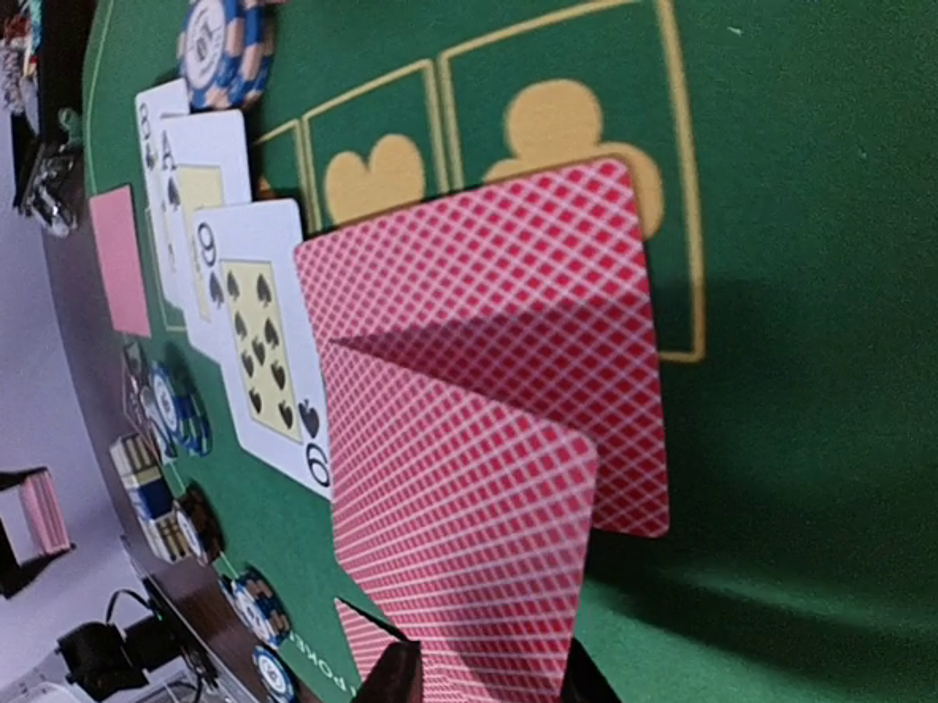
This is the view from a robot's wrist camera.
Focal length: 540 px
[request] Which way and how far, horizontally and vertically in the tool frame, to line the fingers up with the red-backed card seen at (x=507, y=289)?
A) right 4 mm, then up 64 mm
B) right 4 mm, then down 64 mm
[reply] A
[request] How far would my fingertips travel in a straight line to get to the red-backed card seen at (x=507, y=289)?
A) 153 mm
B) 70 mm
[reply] B
